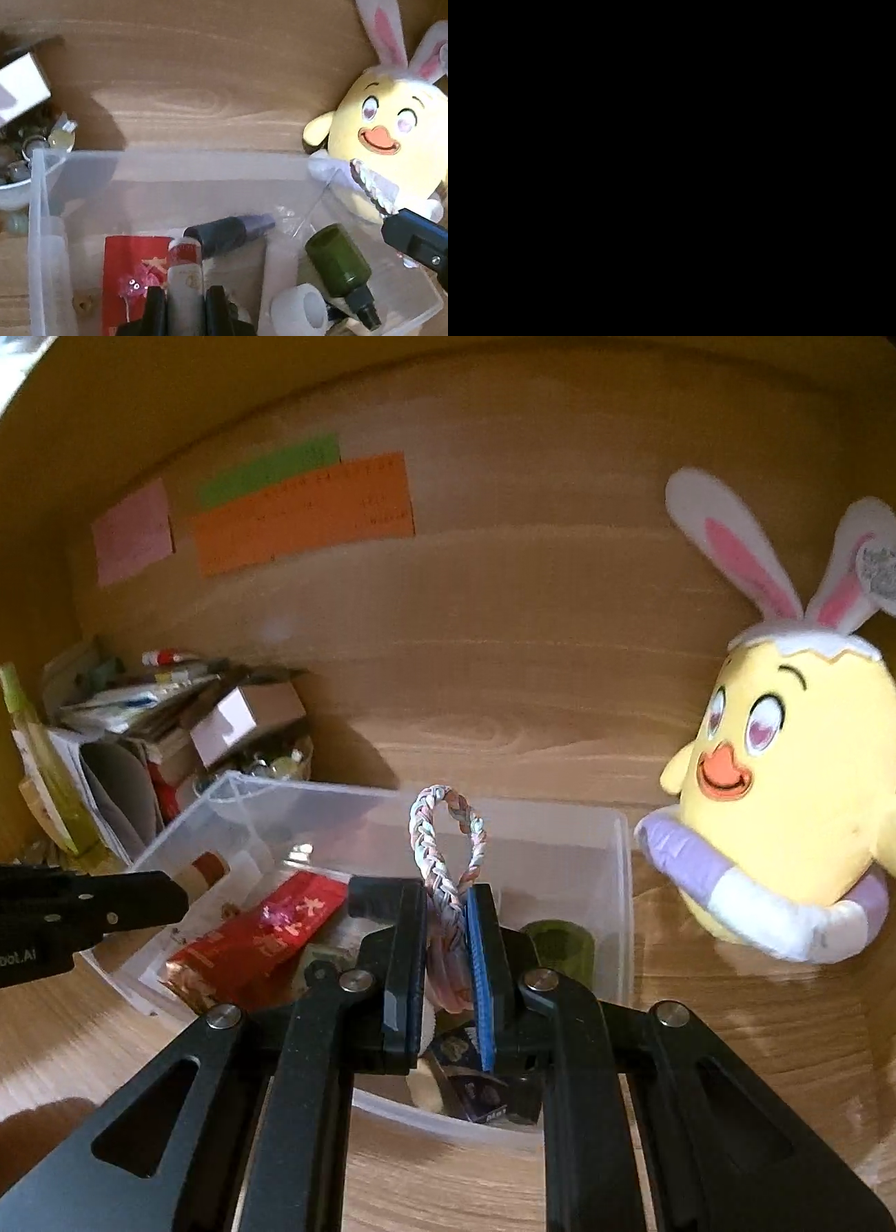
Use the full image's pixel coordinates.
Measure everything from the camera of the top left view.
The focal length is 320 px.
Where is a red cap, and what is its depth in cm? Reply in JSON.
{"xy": [186, 253], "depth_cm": 13.8}
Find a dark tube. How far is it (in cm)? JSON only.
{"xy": [229, 231], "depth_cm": 23.9}
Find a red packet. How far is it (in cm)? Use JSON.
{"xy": [131, 260], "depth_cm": 22.1}
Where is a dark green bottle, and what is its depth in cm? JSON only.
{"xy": [336, 265], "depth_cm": 23.6}
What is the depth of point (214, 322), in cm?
9.7
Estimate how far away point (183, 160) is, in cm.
21.0
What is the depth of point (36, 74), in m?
0.173
